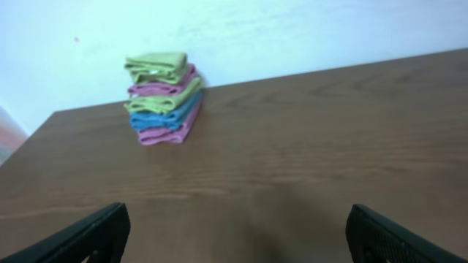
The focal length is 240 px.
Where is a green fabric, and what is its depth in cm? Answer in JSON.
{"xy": [155, 66], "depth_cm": 45.1}
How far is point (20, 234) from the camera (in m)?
0.38
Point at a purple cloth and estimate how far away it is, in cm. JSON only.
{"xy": [155, 135], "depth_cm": 48.8}
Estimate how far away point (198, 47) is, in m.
0.62
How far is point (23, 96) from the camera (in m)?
0.69
